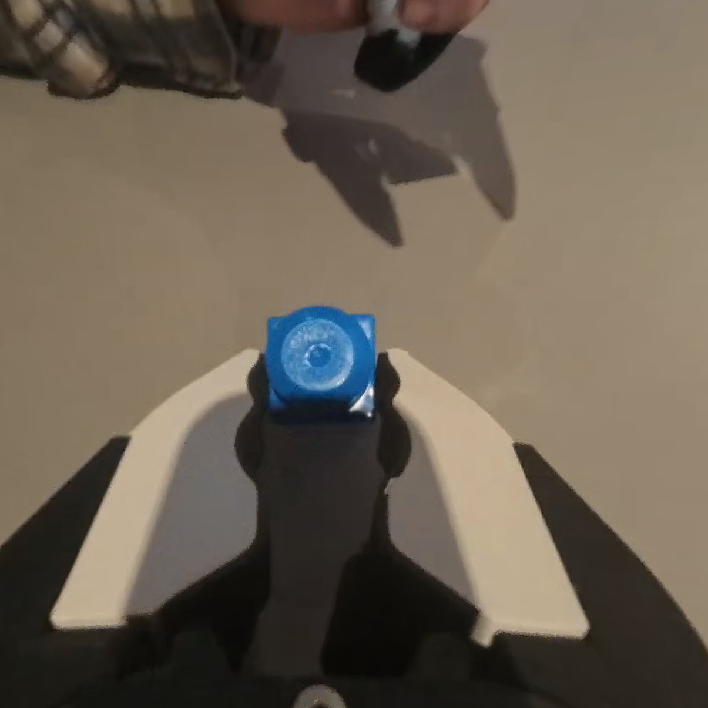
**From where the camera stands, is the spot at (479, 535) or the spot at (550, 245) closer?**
The spot at (479, 535)

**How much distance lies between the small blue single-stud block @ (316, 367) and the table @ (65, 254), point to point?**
Approximately 0.149 metres

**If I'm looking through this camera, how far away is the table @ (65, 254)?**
Approximately 0.198 metres

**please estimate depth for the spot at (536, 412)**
Approximately 0.174 metres

